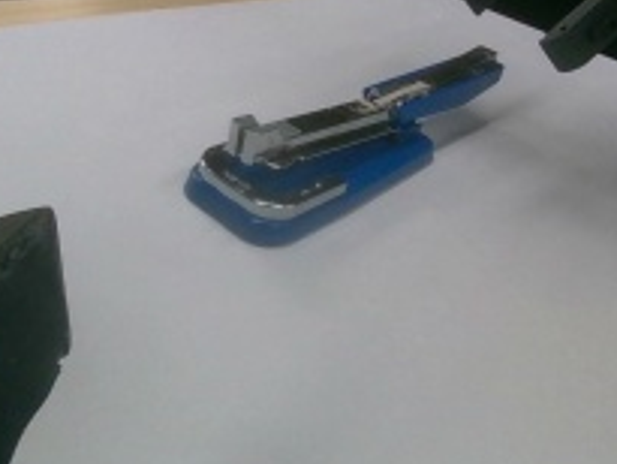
* **the stapler near (329,152) rearward offset from point (94,308):** 71mm.
